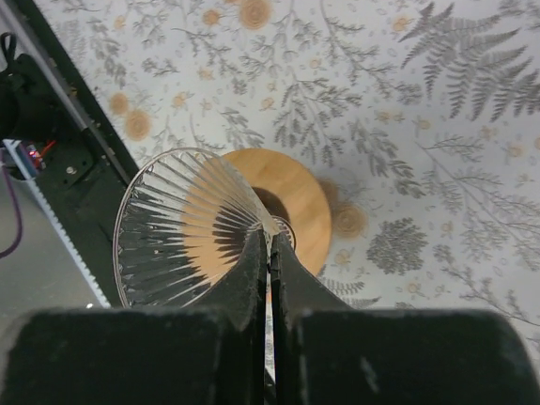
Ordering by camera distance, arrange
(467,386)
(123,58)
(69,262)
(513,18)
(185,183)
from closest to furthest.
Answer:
(467,386), (185,183), (513,18), (123,58), (69,262)

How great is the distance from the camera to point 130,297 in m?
0.20

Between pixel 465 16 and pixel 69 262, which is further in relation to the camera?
pixel 69 262

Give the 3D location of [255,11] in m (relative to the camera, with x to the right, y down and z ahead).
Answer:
(-0.016, -0.221, 0.422)

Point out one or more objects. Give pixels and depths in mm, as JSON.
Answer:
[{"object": "coffee filter", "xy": [177, 225], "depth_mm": 216}]

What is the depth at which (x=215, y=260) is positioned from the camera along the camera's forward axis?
220mm

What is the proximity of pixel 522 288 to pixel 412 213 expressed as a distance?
0.12m

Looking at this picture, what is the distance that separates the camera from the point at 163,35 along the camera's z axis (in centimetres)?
45.8

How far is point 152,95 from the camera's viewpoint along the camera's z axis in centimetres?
46.7

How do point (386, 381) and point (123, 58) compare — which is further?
point (123, 58)

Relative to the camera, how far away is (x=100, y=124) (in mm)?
497

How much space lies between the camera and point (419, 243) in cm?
38.1

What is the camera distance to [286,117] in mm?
417

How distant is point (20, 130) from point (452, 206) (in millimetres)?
505

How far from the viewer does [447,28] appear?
0.36 metres

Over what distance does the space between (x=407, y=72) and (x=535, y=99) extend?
0.12 metres

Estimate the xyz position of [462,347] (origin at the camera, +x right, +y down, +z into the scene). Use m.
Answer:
(0.017, 0.013, 0.032)
